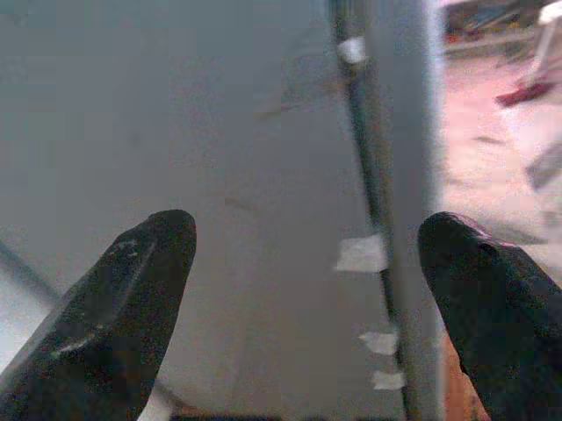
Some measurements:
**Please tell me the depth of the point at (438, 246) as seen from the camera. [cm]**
9.3 centimeters, roughly.

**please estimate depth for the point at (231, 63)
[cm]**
The camera is 18.0 centimeters from the point at (231, 63).

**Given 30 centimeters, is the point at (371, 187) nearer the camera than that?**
Yes

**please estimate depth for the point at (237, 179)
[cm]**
23.7 centimeters or so.

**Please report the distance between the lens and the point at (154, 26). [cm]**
Looks like 18.0 centimeters.

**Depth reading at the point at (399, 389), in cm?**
About 41.4 centimeters.

